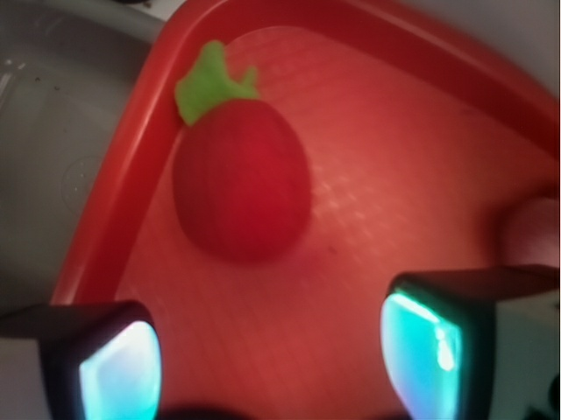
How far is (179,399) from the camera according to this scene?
118 millimetres

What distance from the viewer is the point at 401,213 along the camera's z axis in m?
0.13

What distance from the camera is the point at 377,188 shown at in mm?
127

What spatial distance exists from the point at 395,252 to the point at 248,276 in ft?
0.21

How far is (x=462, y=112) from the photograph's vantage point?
0.13 metres

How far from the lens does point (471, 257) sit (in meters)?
0.13

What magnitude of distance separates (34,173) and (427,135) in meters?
0.20

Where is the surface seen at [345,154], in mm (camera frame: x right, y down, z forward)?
(35, -26, 127)

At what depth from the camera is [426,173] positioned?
128 mm

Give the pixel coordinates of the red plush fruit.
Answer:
[243,188]

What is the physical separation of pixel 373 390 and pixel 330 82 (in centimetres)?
13.7

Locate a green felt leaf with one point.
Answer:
(212, 83)

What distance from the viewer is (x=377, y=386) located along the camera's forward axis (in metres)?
0.12

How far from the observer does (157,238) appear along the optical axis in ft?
0.40

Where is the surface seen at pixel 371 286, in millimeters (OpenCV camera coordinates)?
(45, 31, 124)
